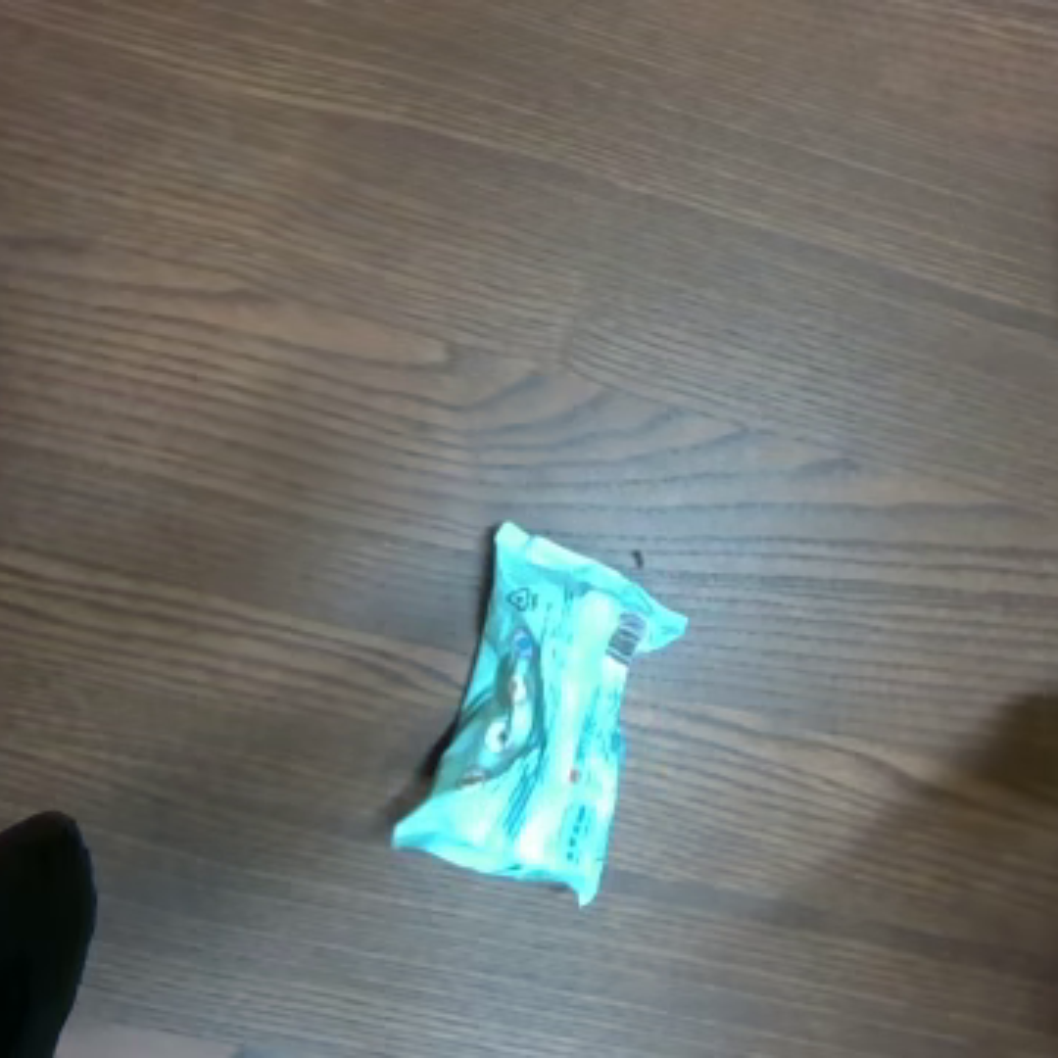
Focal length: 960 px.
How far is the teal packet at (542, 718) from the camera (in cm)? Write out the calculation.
True size ≈ 12.4 cm
Edges: (490, 875), (595, 563)
Size in pixels = √((595 - 490)² + (875 - 563)²) = 329 px
Distance from the camera = focal length × true size / size in pixels = 960 × 12.4 / 329 = 36.2 cm
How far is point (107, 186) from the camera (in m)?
0.374
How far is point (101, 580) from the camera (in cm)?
36.0
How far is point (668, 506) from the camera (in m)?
0.403
